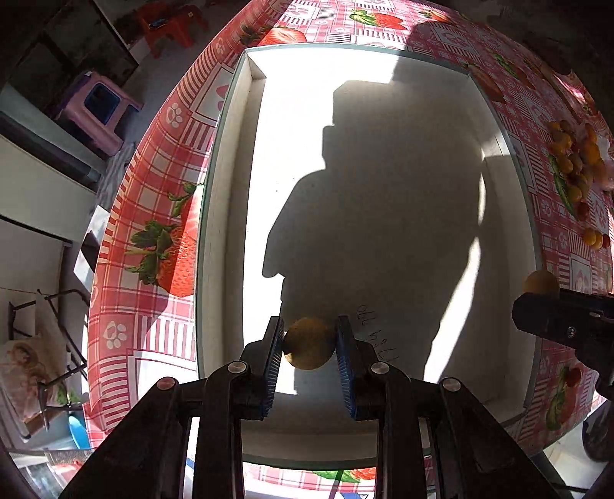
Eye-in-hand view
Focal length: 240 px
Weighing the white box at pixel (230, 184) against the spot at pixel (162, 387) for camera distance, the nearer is the spot at pixel (162, 387).
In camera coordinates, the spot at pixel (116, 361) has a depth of 102 mm.
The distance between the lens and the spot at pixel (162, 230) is 134 mm.
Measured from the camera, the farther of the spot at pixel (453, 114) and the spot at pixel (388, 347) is the spot at pixel (453, 114).
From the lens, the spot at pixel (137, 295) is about 120 mm away.
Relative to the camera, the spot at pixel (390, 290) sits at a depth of 134 mm.
